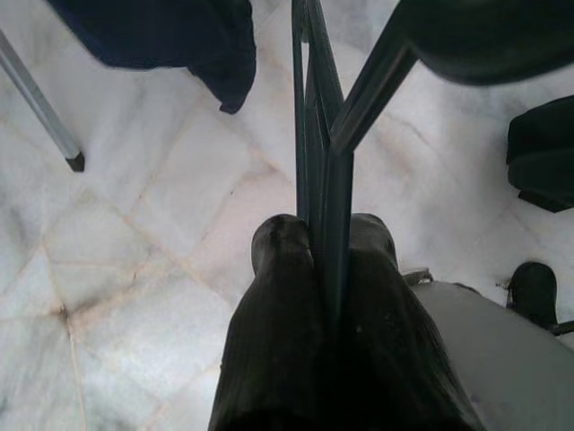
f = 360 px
I'd like the distance from the camera to point 228,252. Answer in mm. No need to be exact.
Roughly 658 mm.
Tell me how far it is between point 278,127 and point 160,334. Answer in mm. No need to be exact.
Roughly 441 mm.
Kindly provide the distance between point 265,232 and point 228,252. Answer in mm. No need to be exact.
Roughly 583 mm.
Could you check if point 516,93 is closer to the camera than 800 mm?
Yes.
I need the actual distance from point 441,214 to point 68,147, not the on-screen one. Answer in mm. No need to be exact.
Roughly 670 mm.
Please tell me the depth of point 265,232 as seen from the camera. Answer in mm. No need to be exact.
Roughly 87 mm.
From the camera's point of view, is point 160,334 more than 1000 mm away?
No.
So is point 278,127 further from the camera than 500 mm, would you say?
Yes.
